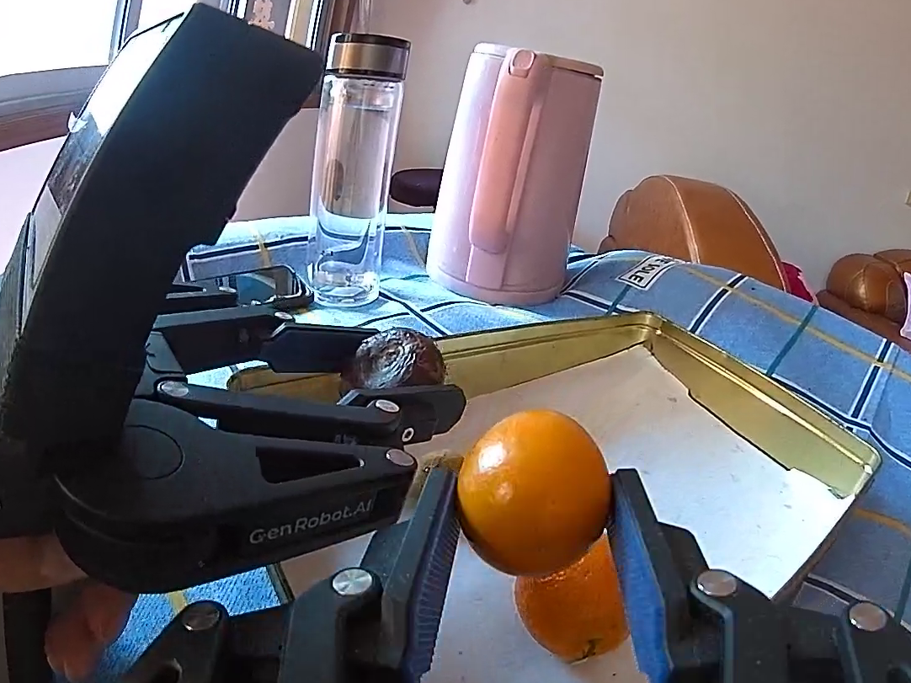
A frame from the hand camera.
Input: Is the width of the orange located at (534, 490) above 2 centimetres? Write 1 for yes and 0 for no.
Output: 1
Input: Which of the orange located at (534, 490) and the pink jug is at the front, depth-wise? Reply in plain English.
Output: That's the orange.
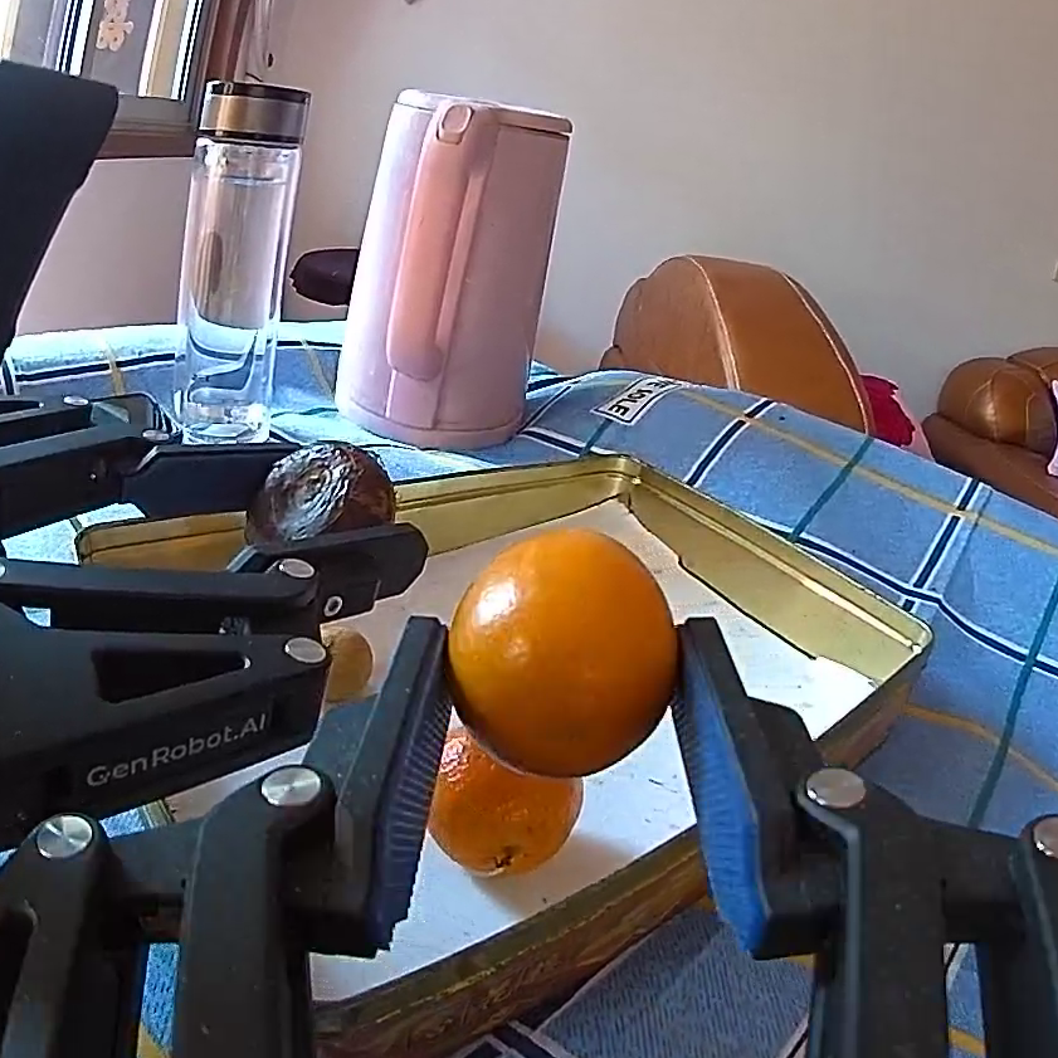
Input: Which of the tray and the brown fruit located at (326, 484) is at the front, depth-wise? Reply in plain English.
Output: That's the tray.
